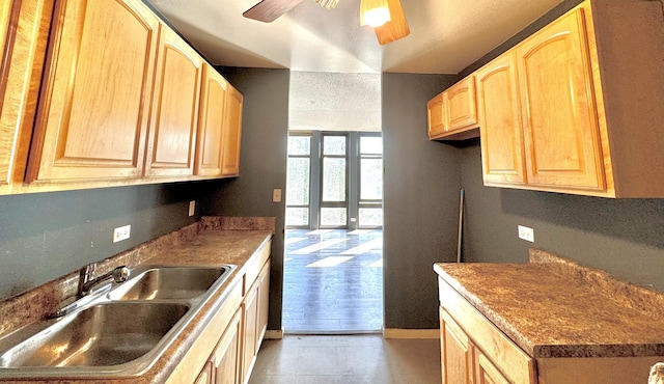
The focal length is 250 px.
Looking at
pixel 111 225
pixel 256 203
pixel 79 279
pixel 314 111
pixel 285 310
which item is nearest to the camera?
pixel 79 279

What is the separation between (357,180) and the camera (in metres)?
7.91

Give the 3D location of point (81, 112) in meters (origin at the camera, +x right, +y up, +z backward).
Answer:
(-0.78, 0.25, -0.79)

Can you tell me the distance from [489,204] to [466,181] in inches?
14.6

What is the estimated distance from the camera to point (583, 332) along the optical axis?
865 millimetres

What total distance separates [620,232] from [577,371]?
30.5 inches

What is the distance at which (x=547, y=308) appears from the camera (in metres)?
1.03

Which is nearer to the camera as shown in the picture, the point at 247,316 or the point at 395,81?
the point at 247,316

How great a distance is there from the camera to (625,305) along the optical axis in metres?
1.10

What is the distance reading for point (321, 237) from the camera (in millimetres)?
6828

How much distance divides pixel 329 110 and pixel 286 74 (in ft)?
5.72

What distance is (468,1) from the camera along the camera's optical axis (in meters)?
1.55

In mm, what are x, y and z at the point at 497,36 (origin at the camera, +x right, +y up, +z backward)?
(1255, 1176, -1931)

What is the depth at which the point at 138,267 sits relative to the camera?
145cm

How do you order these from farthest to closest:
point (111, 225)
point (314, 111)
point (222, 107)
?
point (314, 111)
point (222, 107)
point (111, 225)

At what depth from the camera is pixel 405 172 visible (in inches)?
99.7

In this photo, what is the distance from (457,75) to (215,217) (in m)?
2.77

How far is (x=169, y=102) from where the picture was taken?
126 centimetres

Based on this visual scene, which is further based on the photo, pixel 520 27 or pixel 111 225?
pixel 520 27

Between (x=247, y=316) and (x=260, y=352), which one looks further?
(x=260, y=352)

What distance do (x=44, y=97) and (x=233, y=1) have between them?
4.24 feet

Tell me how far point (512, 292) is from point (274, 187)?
1964 millimetres

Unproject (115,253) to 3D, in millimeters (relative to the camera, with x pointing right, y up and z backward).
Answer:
(-1168, -333, -1375)
